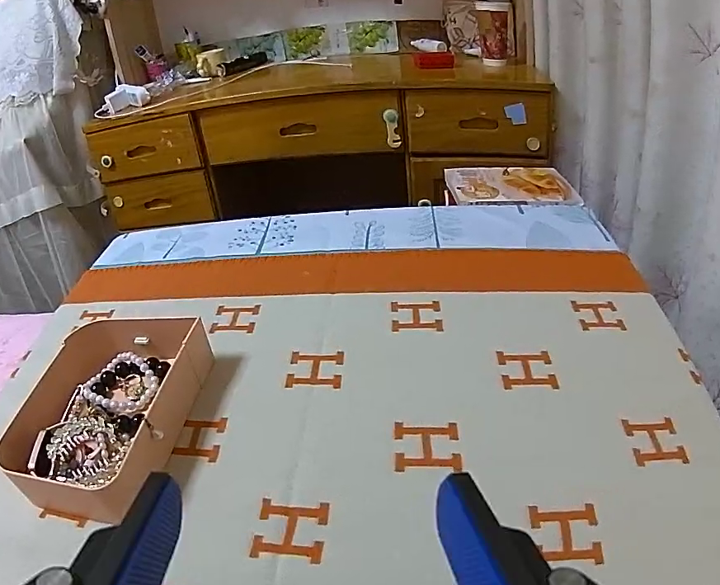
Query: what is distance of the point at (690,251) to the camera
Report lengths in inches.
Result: 22.8 in
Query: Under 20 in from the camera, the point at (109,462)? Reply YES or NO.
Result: YES
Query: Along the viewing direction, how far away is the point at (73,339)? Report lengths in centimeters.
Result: 40.5 cm
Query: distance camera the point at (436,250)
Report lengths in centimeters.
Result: 55.5 cm
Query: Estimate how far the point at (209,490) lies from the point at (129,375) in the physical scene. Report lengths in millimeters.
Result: 156 mm
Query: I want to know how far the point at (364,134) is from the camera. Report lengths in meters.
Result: 1.136 m
